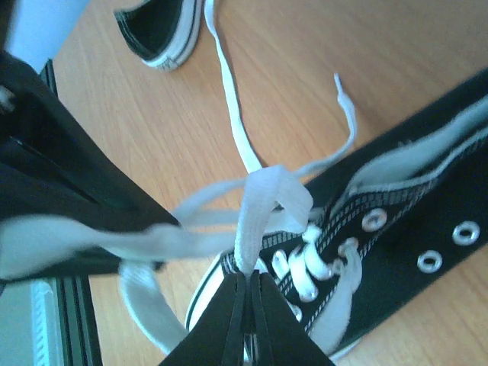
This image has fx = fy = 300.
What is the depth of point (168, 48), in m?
0.288
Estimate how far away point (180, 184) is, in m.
0.277
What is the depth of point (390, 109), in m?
0.177
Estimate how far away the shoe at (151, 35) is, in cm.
29.2
